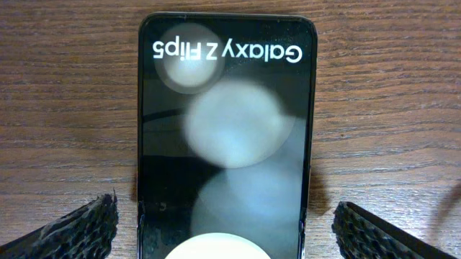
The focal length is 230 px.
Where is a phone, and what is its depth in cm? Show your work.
Location: (226, 65)
Edge pixels: (138, 135), (311, 136)
Apparent span = √((311 - 138)² + (136 - 135)²) = 173 px
Physical span ≈ 7.5 cm
Distance = focal length × physical span / apparent span = 230 × 7.5 / 173 = 10.0 cm
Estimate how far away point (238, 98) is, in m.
0.099
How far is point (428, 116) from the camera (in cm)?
10.5
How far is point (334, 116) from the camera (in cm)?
10.6
